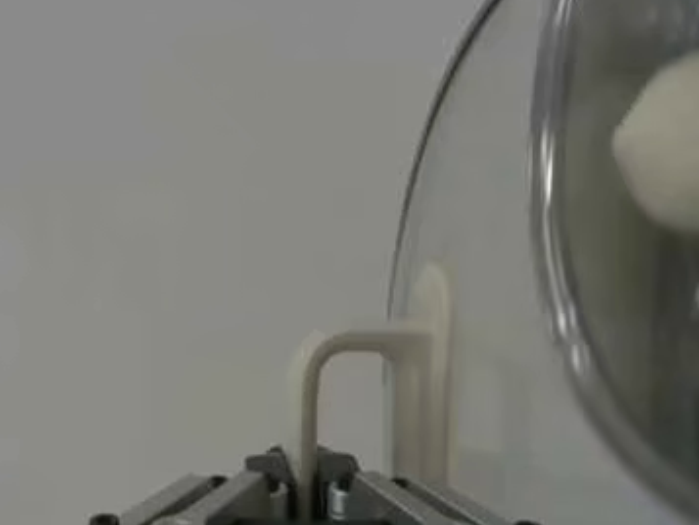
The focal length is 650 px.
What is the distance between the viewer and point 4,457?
1.549ft

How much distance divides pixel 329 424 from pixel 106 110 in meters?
0.30

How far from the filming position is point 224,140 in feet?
1.66

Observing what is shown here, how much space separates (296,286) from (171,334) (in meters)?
0.11

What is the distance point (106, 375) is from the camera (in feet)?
1.59

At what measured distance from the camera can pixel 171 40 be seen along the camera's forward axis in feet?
1.64

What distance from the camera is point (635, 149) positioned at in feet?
1.02

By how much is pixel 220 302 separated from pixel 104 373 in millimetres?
107

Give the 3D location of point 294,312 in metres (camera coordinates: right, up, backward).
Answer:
(-0.044, -0.040, -0.507)

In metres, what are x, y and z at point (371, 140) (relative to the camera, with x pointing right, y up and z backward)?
(0.015, 0.096, -0.521)

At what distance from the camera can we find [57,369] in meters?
0.48

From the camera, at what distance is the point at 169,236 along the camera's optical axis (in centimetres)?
49.8

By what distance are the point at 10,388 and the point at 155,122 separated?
0.786 feet

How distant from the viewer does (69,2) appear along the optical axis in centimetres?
49.0

